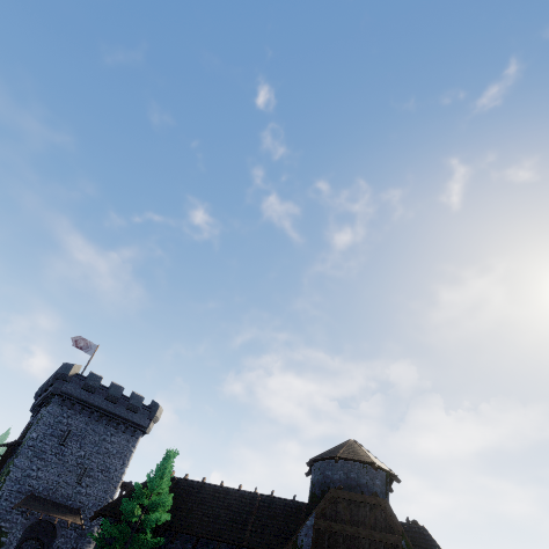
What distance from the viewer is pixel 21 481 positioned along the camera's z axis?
31.9 m

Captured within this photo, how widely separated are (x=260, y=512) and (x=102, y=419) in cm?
2312

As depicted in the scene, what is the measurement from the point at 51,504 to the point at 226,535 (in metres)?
21.3

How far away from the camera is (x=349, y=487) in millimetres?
22860

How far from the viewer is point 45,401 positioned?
126 feet

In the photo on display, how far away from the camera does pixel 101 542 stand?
1925cm

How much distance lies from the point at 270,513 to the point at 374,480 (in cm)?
700

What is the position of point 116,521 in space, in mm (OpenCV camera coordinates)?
(-9751, 15476, 22230)

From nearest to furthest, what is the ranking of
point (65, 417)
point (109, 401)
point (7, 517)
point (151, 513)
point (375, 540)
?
1. point (375, 540)
2. point (151, 513)
3. point (7, 517)
4. point (65, 417)
5. point (109, 401)

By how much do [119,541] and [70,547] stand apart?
18062 mm

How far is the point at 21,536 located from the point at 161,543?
69.3ft

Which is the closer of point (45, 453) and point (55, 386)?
point (45, 453)

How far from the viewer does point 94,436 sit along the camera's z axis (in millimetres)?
37085

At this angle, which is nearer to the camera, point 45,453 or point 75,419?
point 45,453

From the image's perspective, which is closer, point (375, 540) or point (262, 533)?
point (375, 540)

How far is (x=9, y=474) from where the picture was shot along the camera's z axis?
31691 mm

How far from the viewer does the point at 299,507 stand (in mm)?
23106

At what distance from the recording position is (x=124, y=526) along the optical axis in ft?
62.9

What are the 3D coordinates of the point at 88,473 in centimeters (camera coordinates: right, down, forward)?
(-1811, 1970, 3535)

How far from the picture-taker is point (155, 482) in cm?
2077

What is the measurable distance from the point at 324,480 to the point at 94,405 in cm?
2617

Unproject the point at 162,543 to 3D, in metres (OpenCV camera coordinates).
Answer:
(-6.14, 14.99, 19.73)

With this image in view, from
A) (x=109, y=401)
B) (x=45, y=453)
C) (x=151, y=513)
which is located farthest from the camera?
(x=109, y=401)
